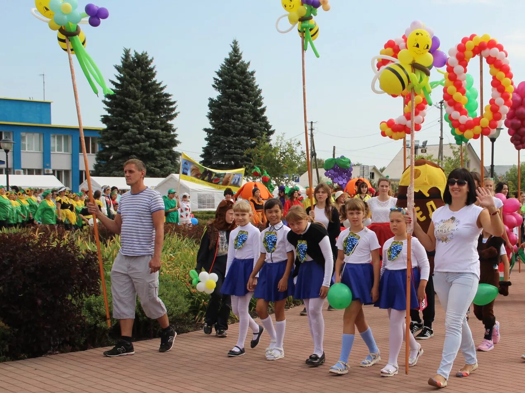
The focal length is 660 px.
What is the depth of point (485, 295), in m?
6.23
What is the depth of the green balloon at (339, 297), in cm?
584.0
